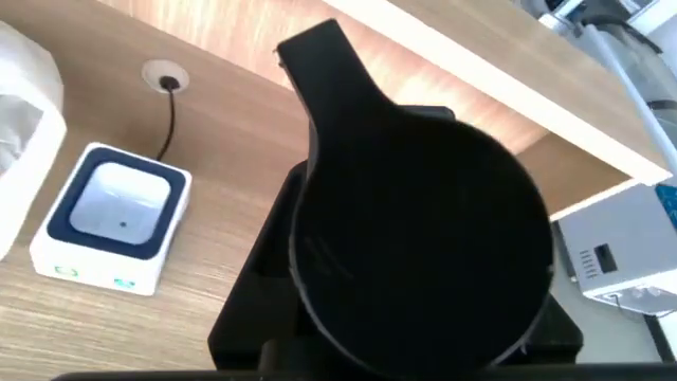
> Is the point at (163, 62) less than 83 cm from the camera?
Yes
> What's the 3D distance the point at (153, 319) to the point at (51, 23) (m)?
That's roughly 0.377 m.
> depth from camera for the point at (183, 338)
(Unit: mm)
Roughly 326 mm from the viewpoint.
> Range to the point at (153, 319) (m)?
0.322 m, roughly.
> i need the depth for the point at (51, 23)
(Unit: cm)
That's 41.3 cm.
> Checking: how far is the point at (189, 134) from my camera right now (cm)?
42.9 cm, roughly.
